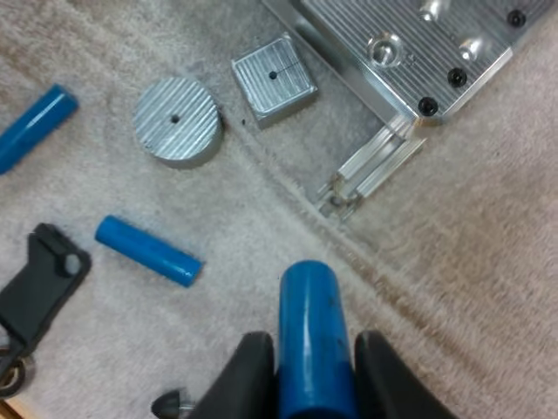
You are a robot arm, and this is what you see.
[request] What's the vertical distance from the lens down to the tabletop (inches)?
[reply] about 13.2 inches
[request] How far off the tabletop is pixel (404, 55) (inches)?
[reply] about 2.3 inches
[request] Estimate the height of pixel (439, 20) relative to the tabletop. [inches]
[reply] about 2.3 inches
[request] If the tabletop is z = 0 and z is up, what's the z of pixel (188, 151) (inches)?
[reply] about 1.1 inches
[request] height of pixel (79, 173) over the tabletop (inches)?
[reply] about 0.0 inches
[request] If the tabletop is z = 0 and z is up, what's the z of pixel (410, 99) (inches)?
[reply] about 2.3 inches
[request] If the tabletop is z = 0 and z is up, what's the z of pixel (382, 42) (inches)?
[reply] about 2.3 inches
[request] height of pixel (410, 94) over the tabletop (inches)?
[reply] about 2.3 inches
